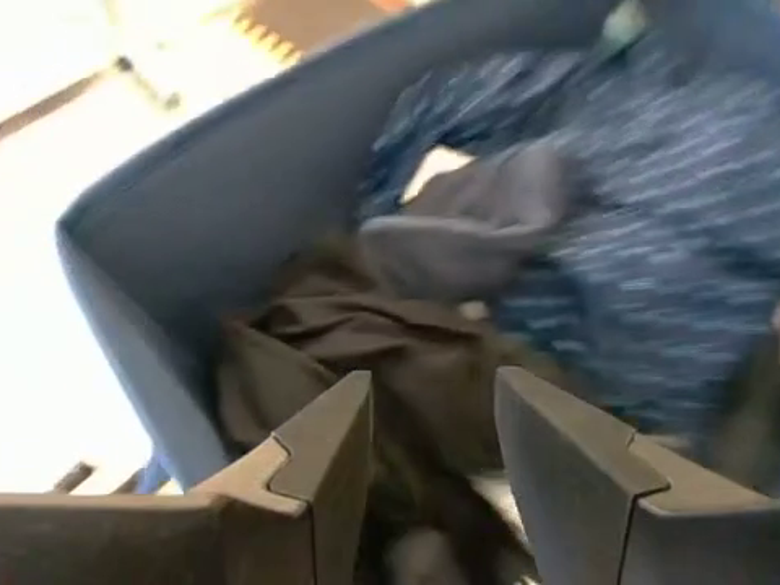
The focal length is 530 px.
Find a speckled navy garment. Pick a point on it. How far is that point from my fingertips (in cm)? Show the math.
Where the fingertips would meet: at (431, 389), depth ≈ 11.0 cm
Speckled navy garment: at (706, 229), depth ≈ 25.7 cm
Forward = object depth − fingertip depth = 25.7 − 11.0 = 14.7 cm
Right of the fingertips ≈ 14.9 cm
Down from the fingertips ≈ -5.2 cm
Total distance = √(forward² + right² + down²) = √(14.7² + 14.9² + (-5.2)²) = 21.6 cm
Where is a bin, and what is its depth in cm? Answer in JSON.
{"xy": [177, 234], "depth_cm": 26.0}
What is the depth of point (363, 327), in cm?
23.2
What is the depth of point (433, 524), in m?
0.213
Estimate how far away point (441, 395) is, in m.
0.221
